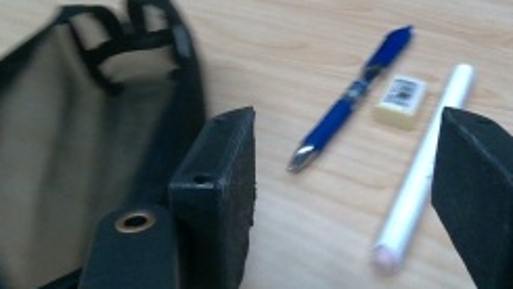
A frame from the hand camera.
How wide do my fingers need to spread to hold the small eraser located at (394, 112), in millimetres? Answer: Roughly 18 mm.
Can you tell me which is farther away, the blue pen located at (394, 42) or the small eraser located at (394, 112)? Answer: The blue pen.
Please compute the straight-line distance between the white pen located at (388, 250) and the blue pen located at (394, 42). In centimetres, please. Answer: Roughly 15.3 cm.
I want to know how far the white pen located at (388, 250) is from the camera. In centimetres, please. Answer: Roughly 19.2 cm.
